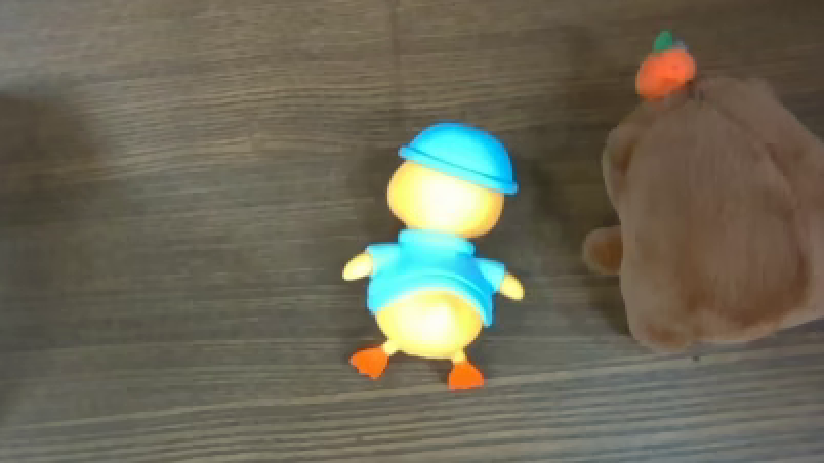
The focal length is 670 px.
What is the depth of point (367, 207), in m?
0.327
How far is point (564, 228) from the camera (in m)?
0.323
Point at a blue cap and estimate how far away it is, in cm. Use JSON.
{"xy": [458, 150], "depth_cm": 28.0}
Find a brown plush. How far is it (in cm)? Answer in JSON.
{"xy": [740, 250], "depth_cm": 24.3}
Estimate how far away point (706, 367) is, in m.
0.314
